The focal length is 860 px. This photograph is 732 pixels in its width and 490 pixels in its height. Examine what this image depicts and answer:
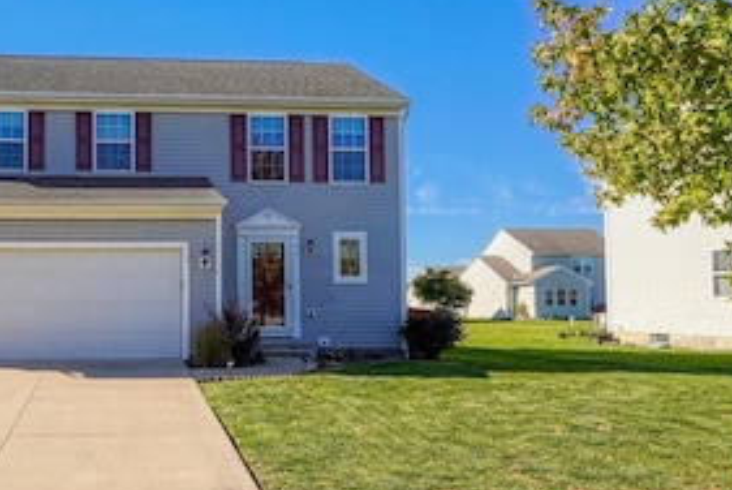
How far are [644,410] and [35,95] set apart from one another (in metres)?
13.0

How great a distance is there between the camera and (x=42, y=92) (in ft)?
57.8

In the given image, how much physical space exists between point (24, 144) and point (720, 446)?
14.1 m

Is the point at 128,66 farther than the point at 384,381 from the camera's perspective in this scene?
Yes

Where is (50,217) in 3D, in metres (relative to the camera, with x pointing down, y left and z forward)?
(-0.52, 6.03, 15.72)

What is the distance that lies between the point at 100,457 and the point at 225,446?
130cm

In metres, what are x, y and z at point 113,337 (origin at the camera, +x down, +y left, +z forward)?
(1.78, 4.84, 15.97)

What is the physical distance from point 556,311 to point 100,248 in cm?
4294

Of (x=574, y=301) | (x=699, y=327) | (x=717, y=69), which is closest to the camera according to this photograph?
(x=717, y=69)

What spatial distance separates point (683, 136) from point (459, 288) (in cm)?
3270

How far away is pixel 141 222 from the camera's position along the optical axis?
53.1 ft

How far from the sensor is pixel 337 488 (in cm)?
722

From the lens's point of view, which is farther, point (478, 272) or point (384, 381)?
point (478, 272)

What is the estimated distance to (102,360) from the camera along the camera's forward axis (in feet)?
51.2

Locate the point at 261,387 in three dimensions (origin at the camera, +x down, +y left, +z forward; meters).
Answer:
(2.13, 1.61, 12.99)

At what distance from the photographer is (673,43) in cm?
547

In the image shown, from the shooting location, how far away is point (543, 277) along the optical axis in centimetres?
5581

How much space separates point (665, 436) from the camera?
9925 mm

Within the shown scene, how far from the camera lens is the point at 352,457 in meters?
8.40

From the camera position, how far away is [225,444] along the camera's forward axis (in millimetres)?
8941

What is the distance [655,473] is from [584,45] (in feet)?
12.8

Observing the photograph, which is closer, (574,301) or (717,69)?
(717,69)

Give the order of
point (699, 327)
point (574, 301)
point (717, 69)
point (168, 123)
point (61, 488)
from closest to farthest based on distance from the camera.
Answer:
point (717, 69)
point (61, 488)
point (168, 123)
point (699, 327)
point (574, 301)
